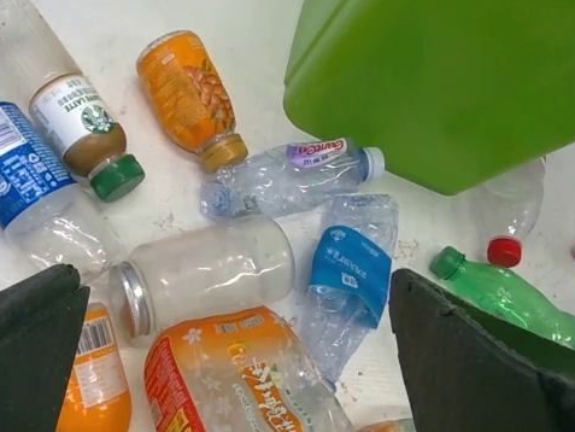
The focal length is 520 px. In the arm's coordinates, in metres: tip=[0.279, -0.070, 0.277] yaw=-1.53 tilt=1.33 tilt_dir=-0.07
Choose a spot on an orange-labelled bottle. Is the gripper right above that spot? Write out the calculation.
Orange-labelled bottle: at (250, 406)
Going straight down, the gripper lands at: (111, 368)
Gap right in the image ≈ 0.077 m
Gap up in the image ≈ -0.021 m
Image right, in the arm's axes = (cos(yaw), sin(yaw)) = (cos(-1.53), sin(-1.53)) = (0.041, -0.999)
Image up, in the arm's axes = (-sin(yaw), cos(yaw)) = (0.999, 0.041)
Move = gap right × image right + gap up × image up = 0.077 × (0.041, -0.999) + (-0.021) × (0.999, 0.041) = (-0.018, -0.078) m
New position = tip + move = (0.279, -0.070) + (-0.018, -0.078) = (0.261, -0.148) m
Distance to move = √((-0.018)² + (-0.078)²) = 0.080 m
Lined up (within 0.02 m)? 0.080 ≥ 0.02, so no
